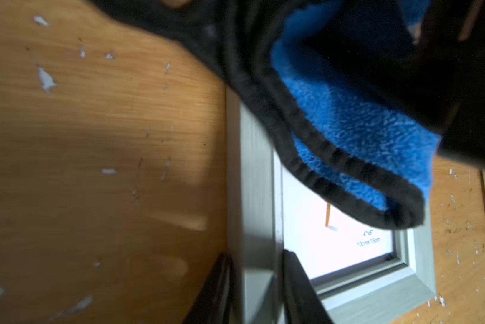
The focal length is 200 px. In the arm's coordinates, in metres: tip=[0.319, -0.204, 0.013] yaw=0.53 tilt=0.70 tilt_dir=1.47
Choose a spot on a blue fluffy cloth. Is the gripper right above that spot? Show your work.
Blue fluffy cloth: pixel (366, 129)
Spot straight below the gripper: (251, 260)
Error right in the image ≈ 0.039 m
Error up in the image ≈ 0.057 m
Image right, in the arm's axes = (cos(yaw), sin(yaw)) = (cos(0.53), sin(0.53)) = (0.863, 0.506)
Image up, in the arm's axes = (-sin(yaw), cos(yaw)) = (-0.506, 0.863)
Move = error right · image right + error up · image up = 0.039 · (0.863, 0.506) + 0.057 · (-0.506, 0.863) = (0.005, 0.069) m
Goal = tip + move = (0.319, -0.204) + (0.005, 0.069) = (0.324, -0.135) m
Distance to move = √(0.005² + 0.069²) = 0.069 m
Lined up (within 0.02 m)? 0.069 ≥ 0.02, so no
